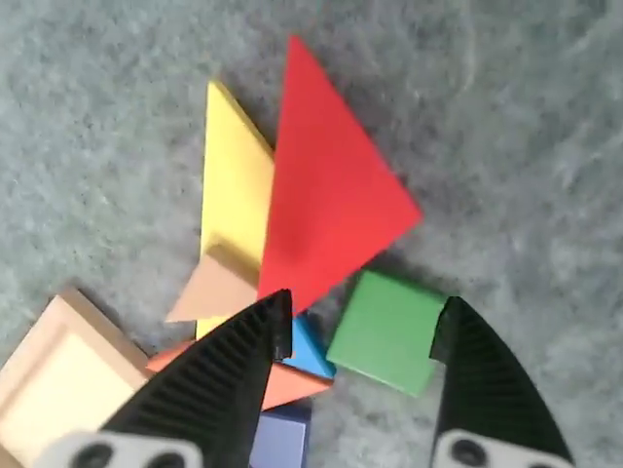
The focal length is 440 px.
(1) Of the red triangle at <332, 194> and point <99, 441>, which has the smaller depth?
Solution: Point <99, 441>.
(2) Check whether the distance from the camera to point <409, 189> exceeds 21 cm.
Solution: Nope.
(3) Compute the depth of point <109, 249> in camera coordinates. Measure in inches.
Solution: 7 in.
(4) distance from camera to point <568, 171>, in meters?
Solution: 0.13 m.
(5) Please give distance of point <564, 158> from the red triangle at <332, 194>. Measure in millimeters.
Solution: 69 mm.
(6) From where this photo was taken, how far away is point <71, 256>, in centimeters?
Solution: 19 cm.
